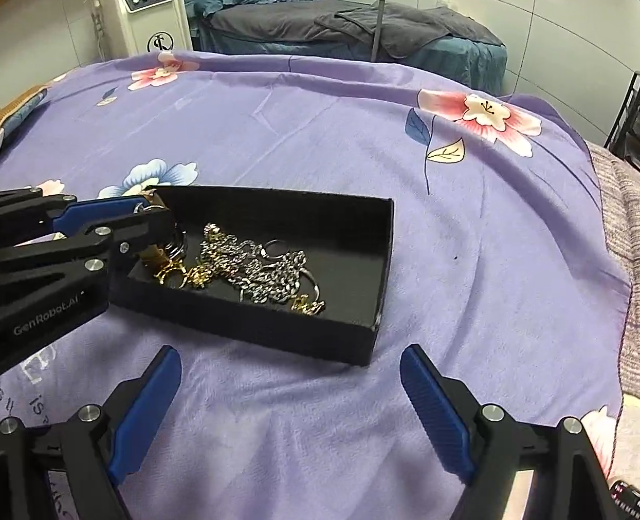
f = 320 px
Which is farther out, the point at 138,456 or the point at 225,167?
The point at 225,167.
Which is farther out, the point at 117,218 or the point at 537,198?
The point at 537,198.
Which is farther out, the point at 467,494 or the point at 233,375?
The point at 233,375.
